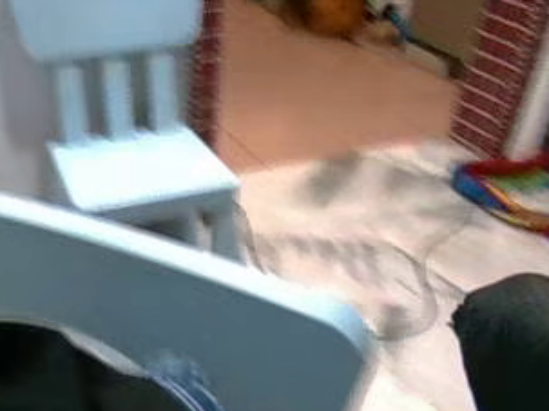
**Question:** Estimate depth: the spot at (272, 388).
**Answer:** 447 millimetres

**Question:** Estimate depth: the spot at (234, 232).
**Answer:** 1328 millimetres

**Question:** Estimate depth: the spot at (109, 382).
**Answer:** 389 millimetres

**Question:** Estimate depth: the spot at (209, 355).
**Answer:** 452 millimetres

